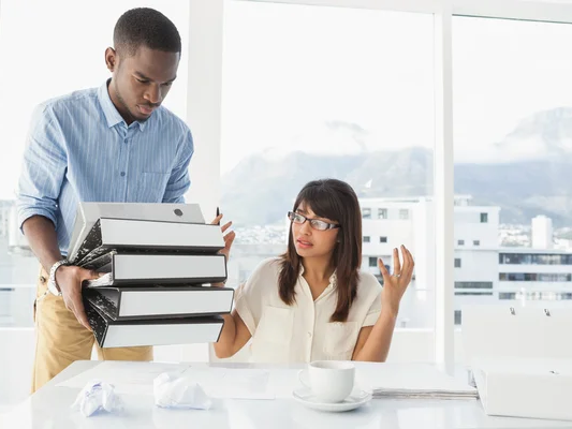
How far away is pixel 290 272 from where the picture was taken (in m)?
1.91

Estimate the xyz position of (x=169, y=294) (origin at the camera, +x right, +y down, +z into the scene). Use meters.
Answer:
(-0.21, 0.15, 1.11)

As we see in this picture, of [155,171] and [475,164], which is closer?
[155,171]

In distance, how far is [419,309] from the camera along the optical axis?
309 cm

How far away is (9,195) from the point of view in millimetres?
2722

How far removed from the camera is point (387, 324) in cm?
172

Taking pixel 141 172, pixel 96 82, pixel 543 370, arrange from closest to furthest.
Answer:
pixel 543 370, pixel 141 172, pixel 96 82

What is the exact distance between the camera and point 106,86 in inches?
68.6

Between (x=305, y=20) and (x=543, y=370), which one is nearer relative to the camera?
(x=543, y=370)

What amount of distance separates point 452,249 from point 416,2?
4.03 feet

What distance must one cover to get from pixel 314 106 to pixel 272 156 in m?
0.32

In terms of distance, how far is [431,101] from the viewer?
310cm

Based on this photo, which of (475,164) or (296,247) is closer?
(296,247)

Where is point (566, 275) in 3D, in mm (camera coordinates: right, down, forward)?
(1475, 320, 3259)

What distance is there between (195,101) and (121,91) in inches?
44.8

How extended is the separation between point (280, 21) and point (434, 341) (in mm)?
1739

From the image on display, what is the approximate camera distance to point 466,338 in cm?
127

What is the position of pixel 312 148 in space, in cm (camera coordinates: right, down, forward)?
(13, -32, 295)

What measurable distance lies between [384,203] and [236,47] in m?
1.04

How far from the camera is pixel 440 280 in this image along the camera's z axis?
3049 millimetres

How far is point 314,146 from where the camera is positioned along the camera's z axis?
295 cm

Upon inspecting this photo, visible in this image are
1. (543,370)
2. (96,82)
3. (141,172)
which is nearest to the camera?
(543,370)

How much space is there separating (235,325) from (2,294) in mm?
1428
